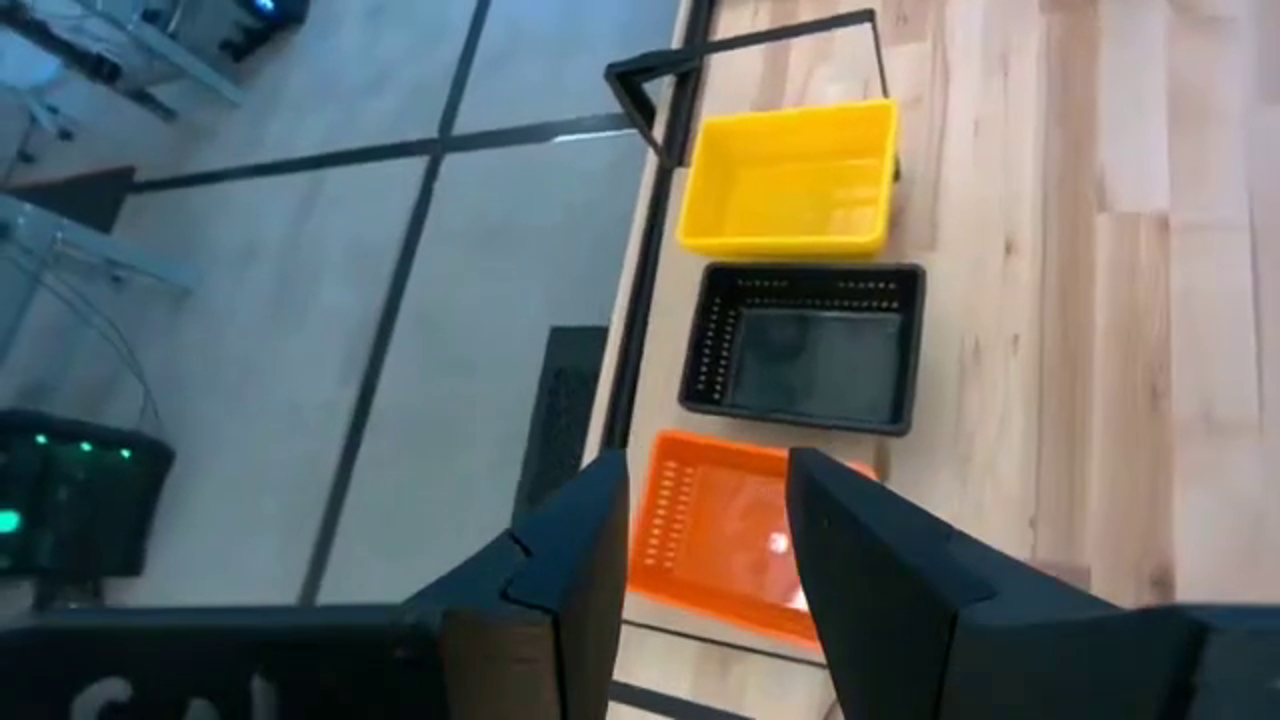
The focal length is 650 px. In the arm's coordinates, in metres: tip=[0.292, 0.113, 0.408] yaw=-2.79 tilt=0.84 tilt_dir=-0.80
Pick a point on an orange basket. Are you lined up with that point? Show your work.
Orange basket: pixel (713, 561)
Where the gripper would land if lowered vertically: (908, 602)
Gap right in the image ~ -0.127 m
Gap up in the image ~ 0.031 m
Image right, in the arm's axes = (cos(yaw), sin(yaw)) = (cos(-2.79), sin(-2.79)) = (-0.939, -0.344)
Image up, in the arm's axes = (-sin(yaw), cos(yaw)) = (0.344, -0.939)
Move = gap right * image right + gap up * image up = -0.127 * (-0.939, -0.344) + 0.031 * (0.344, -0.939) = (0.130, 0.015) m
Goal = tip + move = (0.292, 0.113) + (0.130, 0.015) = (0.422, 0.128) m
Distance to move = sqrt(0.130**2 + 0.015**2) = 0.131 m
Lined up (within 0.02 m)? 0.131 >= 0.02, so no
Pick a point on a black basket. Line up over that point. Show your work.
Black basket: pixel (803, 359)
Where the gripper would land if lowered vertically: (908, 602)
Gap right in the image ~ -0.046 m
Gap up in the image ~ 0.177 m
Image right, in the arm's axes = (cos(yaw), sin(yaw)) = (cos(-2.79), sin(-2.79)) = (-0.939, -0.344)
Image up, in the arm's axes = (-sin(yaw), cos(yaw)) = (0.344, -0.939)
Move = gap right * image right + gap up * image up = -0.046 * (-0.939, -0.344) + 0.177 * (0.344, -0.939) = (0.104, -0.150) m
Goal = tip + move = (0.292, 0.113) + (0.104, -0.150) = (0.396, -0.037) m
Distance to move = sqrt(0.104**2 + (-0.150)**2) = 0.183 m
Lined up before moving (within 0.02 m)? 0.183 >= 0.02, so no
